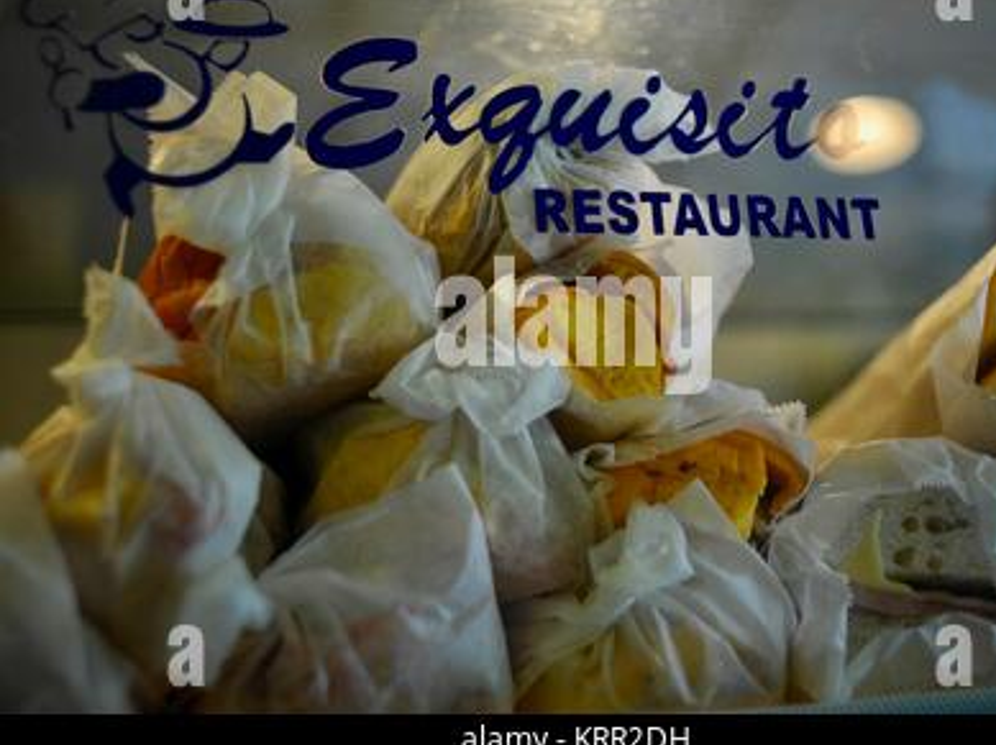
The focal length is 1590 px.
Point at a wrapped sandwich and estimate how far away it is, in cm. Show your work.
Position in the image: (149, 490)
Edges: (93, 270), (211, 679)
Apparent size = sqrt((211 - 93)^2 + (679 - 270)^2) = 426 px
True size: about 17.0 cm
Depth = focal length * true size / apparent size = 1590 * 17.0 / 426 = 63.5 cm
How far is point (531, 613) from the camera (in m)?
0.71
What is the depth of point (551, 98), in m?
0.75
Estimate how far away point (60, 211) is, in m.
0.74
